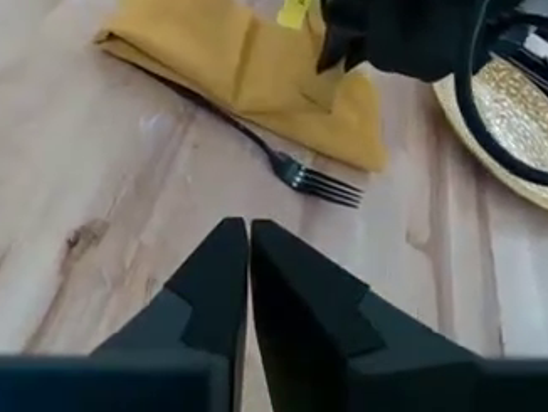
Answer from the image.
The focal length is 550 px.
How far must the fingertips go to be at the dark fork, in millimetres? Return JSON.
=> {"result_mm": 290}
